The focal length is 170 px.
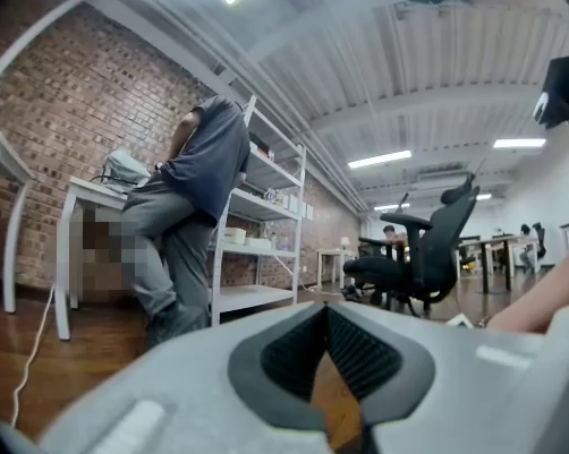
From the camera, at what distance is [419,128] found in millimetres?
2201

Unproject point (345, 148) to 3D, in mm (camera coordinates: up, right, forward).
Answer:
(1675, 1252, 3261)

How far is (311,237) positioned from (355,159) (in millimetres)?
2142

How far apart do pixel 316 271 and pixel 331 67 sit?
3346 mm

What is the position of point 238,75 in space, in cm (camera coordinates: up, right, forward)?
(176.3, -61.4, 160.5)

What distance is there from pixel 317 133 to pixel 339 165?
1138 millimetres

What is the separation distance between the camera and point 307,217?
10.253 feet

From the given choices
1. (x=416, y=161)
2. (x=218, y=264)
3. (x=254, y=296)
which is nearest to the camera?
(x=218, y=264)

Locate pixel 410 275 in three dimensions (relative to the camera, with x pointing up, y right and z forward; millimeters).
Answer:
(-215, 521, 587)

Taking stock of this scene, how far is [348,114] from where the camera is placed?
7.474 feet

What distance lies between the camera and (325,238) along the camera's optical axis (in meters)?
3.59

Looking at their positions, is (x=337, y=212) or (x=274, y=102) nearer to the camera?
(x=274, y=102)

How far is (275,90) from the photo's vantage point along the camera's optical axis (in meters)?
1.80

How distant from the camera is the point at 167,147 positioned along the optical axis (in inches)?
52.58

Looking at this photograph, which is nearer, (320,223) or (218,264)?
(218,264)

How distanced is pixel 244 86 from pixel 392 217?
2409 mm

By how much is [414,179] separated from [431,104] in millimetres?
2650

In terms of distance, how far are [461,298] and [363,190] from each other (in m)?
4.01

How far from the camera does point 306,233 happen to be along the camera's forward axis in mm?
3041

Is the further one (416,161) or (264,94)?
(416,161)

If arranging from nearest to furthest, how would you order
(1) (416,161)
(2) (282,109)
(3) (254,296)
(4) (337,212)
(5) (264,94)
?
(3) (254,296) → (5) (264,94) → (2) (282,109) → (1) (416,161) → (4) (337,212)

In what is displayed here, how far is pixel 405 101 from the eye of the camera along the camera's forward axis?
1.70 metres

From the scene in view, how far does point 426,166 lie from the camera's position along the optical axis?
3.12 m
